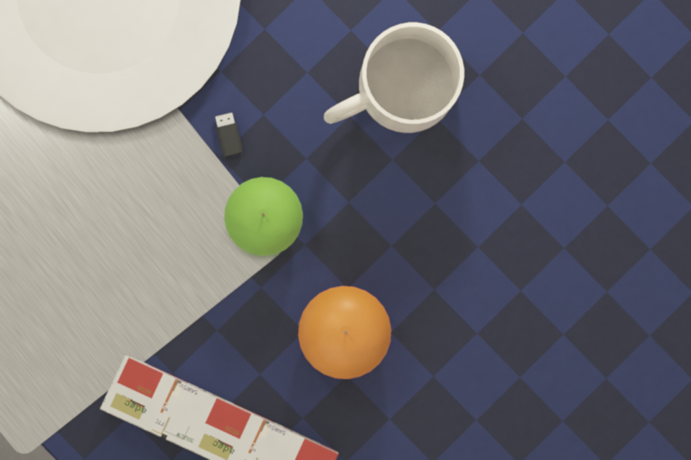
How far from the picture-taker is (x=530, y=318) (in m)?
1.945

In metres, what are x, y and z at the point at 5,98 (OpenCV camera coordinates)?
(-0.274, -0.106, 1.918)

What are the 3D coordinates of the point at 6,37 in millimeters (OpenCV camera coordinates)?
(-275, -157, 1933)

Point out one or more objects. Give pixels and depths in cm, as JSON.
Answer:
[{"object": "mug", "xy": [406, 79], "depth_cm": 194.7}]

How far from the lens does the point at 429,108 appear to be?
194.7cm

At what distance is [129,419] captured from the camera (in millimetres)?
1891

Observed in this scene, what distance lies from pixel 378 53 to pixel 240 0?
0.399 ft

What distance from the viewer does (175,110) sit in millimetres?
1944

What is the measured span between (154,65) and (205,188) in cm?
10.8

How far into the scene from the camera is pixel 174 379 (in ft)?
6.213

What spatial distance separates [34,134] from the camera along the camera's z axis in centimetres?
194.0

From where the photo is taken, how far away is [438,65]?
6.393ft

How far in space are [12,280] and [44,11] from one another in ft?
0.725

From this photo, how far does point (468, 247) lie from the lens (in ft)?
6.387

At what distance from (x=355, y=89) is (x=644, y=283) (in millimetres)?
284
